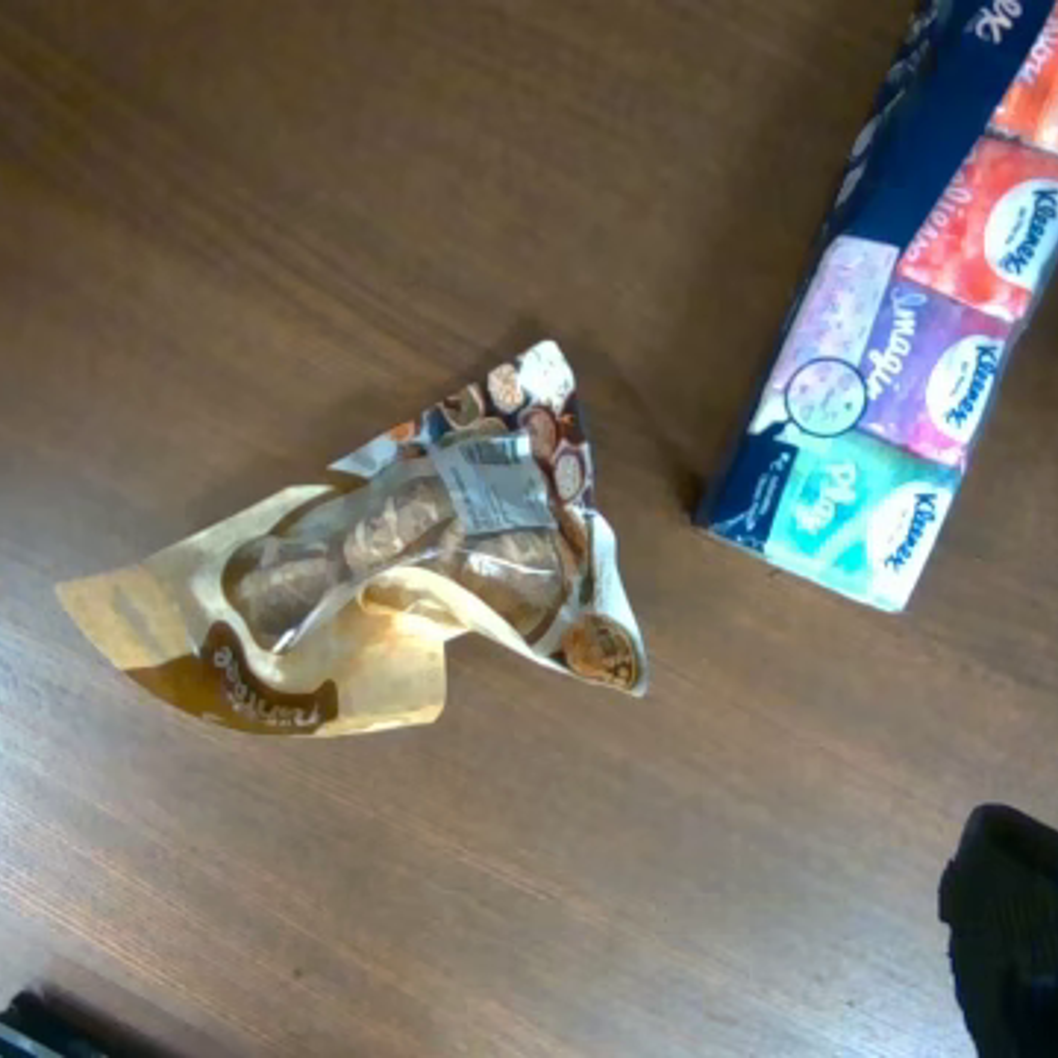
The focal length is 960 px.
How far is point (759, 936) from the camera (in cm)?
39.4
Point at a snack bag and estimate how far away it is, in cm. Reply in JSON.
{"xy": [280, 621], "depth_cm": 35.6}
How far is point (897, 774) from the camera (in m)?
0.386
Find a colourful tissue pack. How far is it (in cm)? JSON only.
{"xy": [1012, 77], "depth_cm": 31.1}
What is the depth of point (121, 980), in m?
0.414
